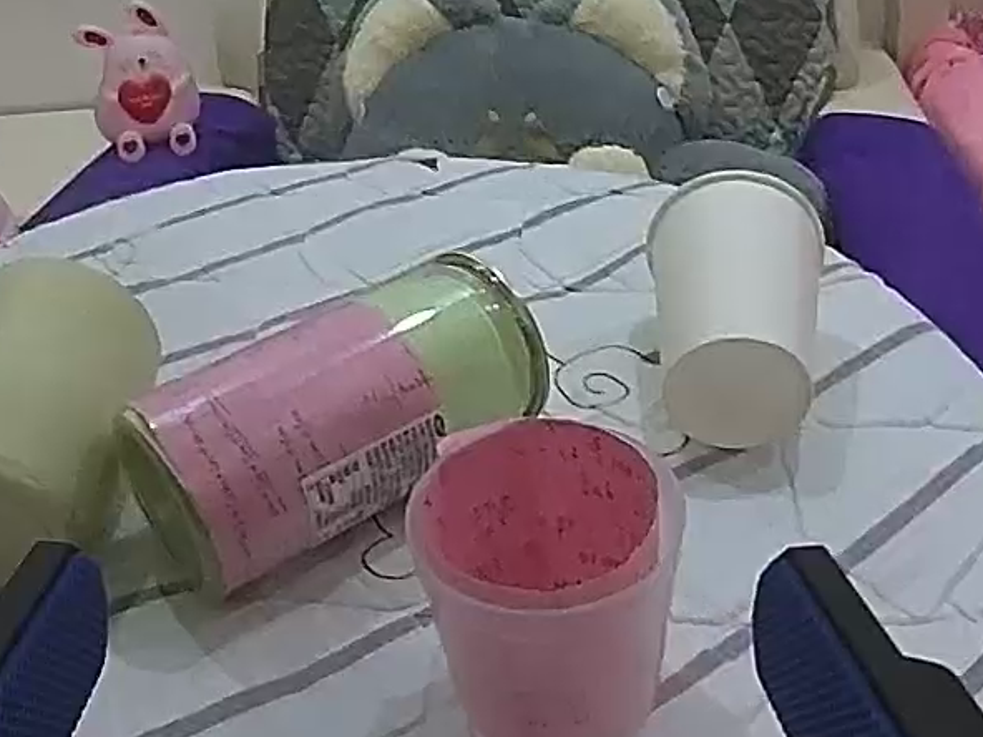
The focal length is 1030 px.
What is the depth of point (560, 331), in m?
0.416
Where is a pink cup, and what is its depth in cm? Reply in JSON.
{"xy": [540, 532], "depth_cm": 26.7}
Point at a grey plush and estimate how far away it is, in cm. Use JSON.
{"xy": [503, 88], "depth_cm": 98.8}
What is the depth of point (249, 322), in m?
0.443
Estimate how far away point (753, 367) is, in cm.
32.1
